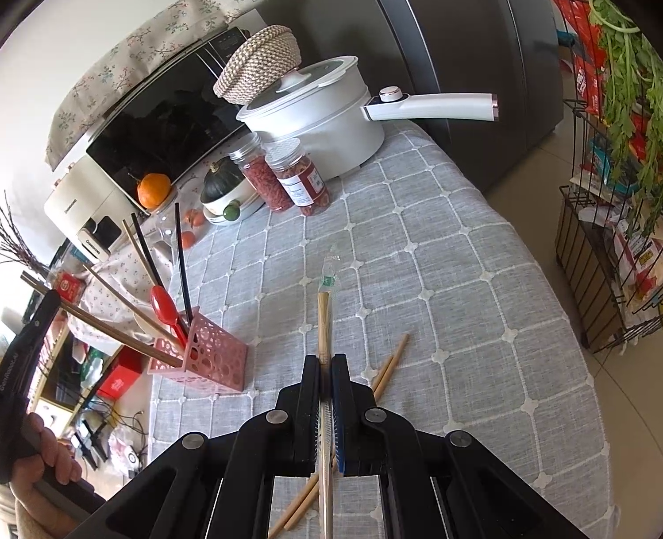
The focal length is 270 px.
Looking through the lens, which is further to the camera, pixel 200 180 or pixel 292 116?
pixel 200 180

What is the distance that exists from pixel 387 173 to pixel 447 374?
1.047ft

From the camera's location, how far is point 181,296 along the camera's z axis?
467mm

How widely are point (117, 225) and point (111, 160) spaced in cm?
20.0

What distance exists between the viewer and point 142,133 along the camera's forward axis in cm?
44.5

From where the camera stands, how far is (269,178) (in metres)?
0.425

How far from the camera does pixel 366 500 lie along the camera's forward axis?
17.3cm

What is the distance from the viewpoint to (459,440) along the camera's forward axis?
2.44 inches

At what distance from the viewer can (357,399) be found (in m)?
0.090

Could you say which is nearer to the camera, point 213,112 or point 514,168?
point 213,112

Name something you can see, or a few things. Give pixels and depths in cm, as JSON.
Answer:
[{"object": "holder", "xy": [212, 358], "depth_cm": 27.1}, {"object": "grey checked tablecloth", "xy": [458, 270], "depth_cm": 27.3}, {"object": "red spoon", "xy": [164, 303], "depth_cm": 21.9}]

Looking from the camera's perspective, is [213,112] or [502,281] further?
[213,112]

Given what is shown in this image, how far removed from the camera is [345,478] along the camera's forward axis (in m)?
0.193

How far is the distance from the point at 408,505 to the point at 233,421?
300 mm

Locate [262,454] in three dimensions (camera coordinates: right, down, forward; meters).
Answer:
(-0.018, 0.049, 0.059)

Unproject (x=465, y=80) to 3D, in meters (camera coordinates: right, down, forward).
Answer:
(0.273, -0.395, 0.410)

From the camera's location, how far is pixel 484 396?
0.189 metres

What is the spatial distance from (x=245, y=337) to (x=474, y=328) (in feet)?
0.913
